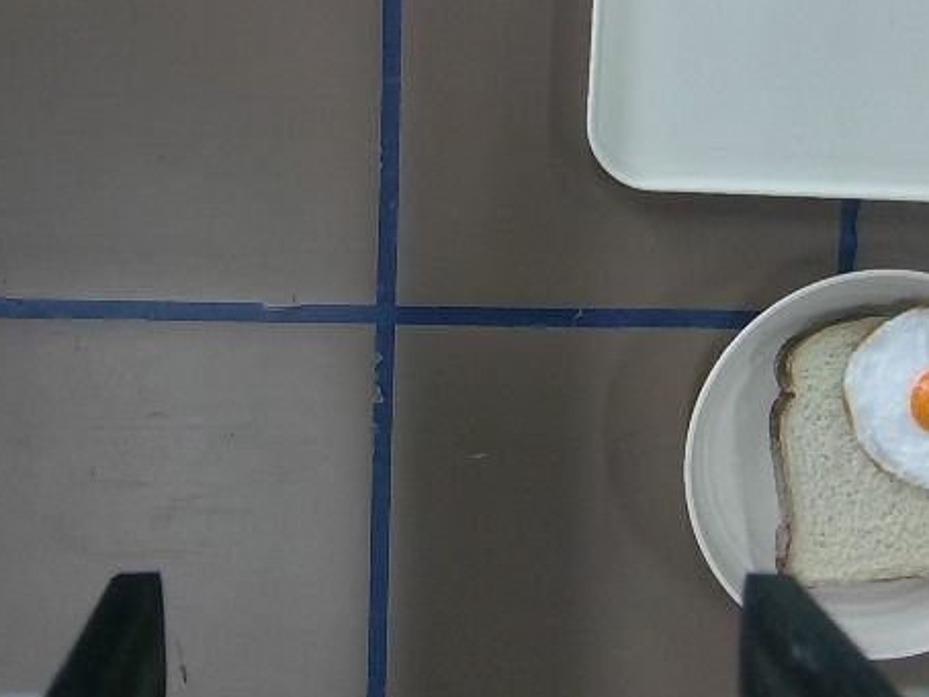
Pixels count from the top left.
Where does the bread sit, left or right, with respect to the gripper? Tell me briefly.
=> Right for the bread.
Tell me the distance from the viewpoint to the plate seen at 895,620. Answer in cm. Tell me briefly.
=> Close to 48.7 cm.
lateral delta fingertips to the plate seen at 895,620
Answer in cm. Tell me briefly.
=> Roughly 25.5 cm to the right for the plate seen at 895,620.
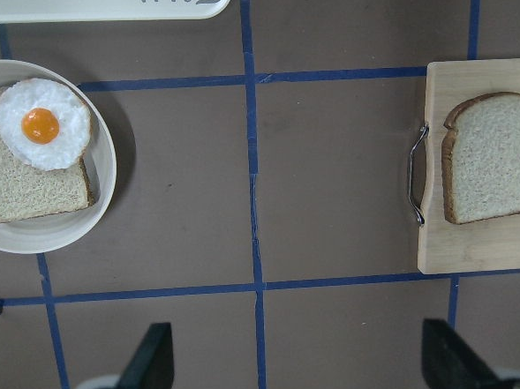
Where does the fried egg sit, left or right, with respect to the gripper? Tell me briefly.
=> Left for the fried egg.
Tell me the distance from the viewpoint to the bread seen at 493,142. Answer in cm. Tell me briefly.
=> Close to 43.5 cm.
lateral delta fingertips to the plate seen at 45,234
Answer in cm. Tell me briefly.
=> Roughly 24.8 cm to the left for the plate seen at 45,234.
